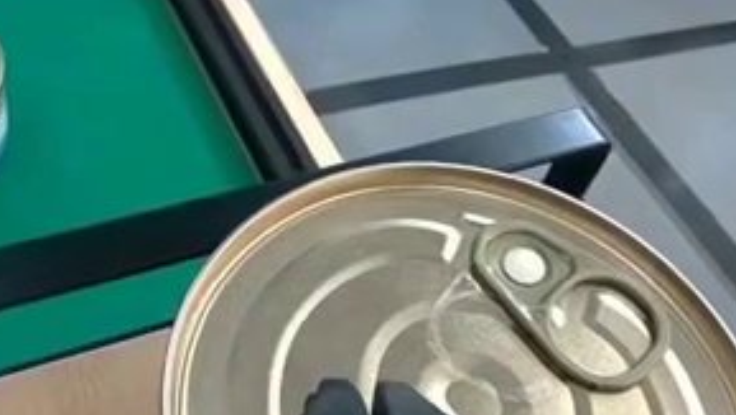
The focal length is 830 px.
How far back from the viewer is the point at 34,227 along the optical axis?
0.34 m

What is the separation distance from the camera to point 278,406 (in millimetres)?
117

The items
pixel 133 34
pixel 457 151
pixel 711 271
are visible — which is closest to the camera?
pixel 457 151

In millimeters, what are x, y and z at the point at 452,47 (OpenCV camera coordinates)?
(185, -357, 1933)

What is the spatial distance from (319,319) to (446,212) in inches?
1.22

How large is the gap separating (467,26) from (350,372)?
1.94 metres

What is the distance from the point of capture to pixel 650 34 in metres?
2.10

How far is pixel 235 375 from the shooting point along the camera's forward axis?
11.9cm

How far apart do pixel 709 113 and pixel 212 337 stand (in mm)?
1980

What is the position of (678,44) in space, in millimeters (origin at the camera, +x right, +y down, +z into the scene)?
(737, -383, 2084)

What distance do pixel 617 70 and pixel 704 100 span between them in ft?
0.66

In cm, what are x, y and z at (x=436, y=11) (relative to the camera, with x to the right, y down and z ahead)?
(15.6, -45.4, 201.2)

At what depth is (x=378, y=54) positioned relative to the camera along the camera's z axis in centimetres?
186.9

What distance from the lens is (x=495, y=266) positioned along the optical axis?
0.446 ft

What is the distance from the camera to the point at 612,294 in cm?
13.5

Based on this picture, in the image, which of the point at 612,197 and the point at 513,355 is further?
the point at 612,197

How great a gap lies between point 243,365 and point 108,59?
0.33 m

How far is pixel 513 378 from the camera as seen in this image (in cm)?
12.5

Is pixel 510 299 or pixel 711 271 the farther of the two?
pixel 711 271

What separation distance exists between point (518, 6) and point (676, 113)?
455 mm

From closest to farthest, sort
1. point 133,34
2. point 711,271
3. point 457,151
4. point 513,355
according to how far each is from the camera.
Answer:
1. point 513,355
2. point 457,151
3. point 133,34
4. point 711,271

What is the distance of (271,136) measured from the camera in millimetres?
389
